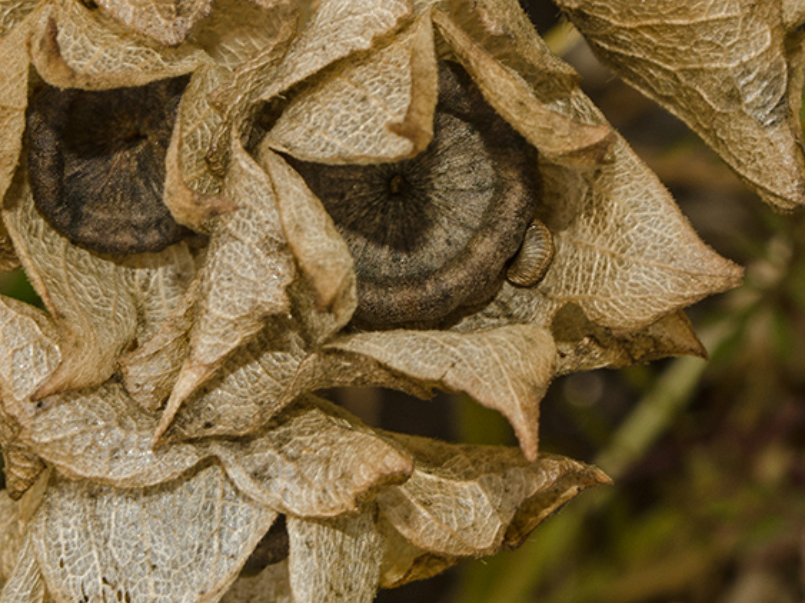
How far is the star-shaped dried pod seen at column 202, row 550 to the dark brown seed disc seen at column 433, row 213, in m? They're about 0.022 meters apart.
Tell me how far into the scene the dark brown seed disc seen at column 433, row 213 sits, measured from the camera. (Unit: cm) It's about 12.1 centimeters away.
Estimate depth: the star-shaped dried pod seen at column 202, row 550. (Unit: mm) Depth: 120 millimeters.
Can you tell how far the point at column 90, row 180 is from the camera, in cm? Approximately 12.2 centimeters.
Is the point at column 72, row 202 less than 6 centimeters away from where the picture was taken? Nope
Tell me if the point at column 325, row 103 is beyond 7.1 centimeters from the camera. Yep
